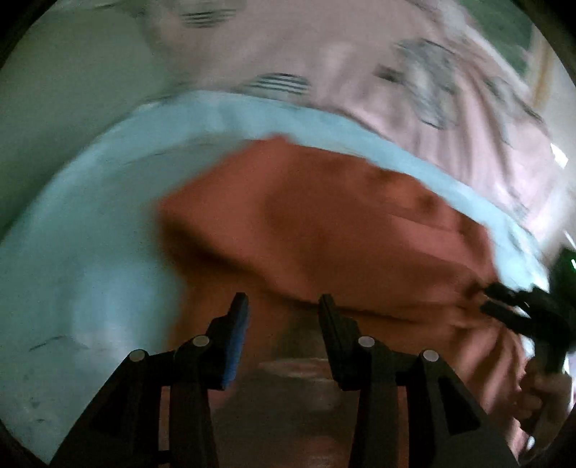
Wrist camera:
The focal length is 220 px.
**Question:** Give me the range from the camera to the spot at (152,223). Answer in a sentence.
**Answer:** The estimated depth of the spot at (152,223) from the camera is 0.186 m.

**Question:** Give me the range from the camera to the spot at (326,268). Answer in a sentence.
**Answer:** The estimated depth of the spot at (326,268) from the camera is 0.198 m.

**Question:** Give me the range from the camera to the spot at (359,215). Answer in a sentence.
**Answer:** The estimated depth of the spot at (359,215) from the camera is 0.254 m.

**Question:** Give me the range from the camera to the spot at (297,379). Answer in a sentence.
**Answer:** The estimated depth of the spot at (297,379) from the camera is 0.131 m.

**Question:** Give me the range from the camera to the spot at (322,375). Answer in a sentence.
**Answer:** The estimated depth of the spot at (322,375) from the camera is 0.137 m.

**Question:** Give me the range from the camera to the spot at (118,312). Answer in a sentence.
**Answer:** The estimated depth of the spot at (118,312) from the camera is 0.127 m.

